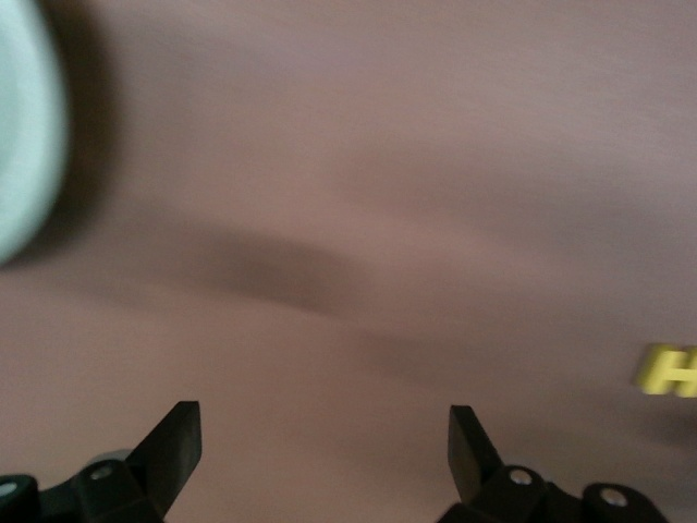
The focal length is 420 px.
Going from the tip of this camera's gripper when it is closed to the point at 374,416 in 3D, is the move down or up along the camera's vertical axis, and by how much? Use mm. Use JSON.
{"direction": "down", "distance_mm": 34}

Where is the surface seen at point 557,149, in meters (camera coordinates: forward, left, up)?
(0.202, -0.099, 0.056)

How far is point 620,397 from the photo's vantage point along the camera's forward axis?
261mm

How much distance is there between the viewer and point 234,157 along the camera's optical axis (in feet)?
0.67

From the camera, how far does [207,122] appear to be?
0.20m

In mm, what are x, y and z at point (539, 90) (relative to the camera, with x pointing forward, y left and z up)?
(192, -86, 80)

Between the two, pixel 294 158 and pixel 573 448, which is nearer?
pixel 294 158

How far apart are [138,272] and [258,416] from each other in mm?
116

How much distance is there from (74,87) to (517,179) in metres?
0.21

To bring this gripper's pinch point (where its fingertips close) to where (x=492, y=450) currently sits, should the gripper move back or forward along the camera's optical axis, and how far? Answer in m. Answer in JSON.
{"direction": "back", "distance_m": 0.046}

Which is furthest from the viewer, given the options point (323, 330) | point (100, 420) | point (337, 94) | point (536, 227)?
point (100, 420)

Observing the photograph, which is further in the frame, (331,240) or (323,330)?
(323,330)

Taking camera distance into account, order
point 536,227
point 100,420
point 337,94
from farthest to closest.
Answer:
point 100,420 → point 536,227 → point 337,94

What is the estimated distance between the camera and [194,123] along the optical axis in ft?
0.65

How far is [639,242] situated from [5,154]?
12.51 inches

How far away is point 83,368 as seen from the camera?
25.6 centimetres

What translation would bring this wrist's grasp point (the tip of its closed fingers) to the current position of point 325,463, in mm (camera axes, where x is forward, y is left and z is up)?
(121, 8, -72)

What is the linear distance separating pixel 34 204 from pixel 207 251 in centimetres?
7.8

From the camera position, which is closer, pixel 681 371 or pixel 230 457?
pixel 681 371

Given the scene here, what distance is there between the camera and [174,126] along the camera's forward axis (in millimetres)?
200

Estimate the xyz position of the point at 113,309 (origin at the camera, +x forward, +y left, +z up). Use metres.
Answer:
(0.239, 0.136, -0.025)

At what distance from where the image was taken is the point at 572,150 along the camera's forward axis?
0.664 ft

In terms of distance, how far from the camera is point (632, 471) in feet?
0.94

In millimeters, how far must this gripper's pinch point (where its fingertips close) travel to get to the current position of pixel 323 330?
83

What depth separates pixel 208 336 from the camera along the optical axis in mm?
246

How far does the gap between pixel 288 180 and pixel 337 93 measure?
4.7cm

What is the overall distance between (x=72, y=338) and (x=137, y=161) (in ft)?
0.39
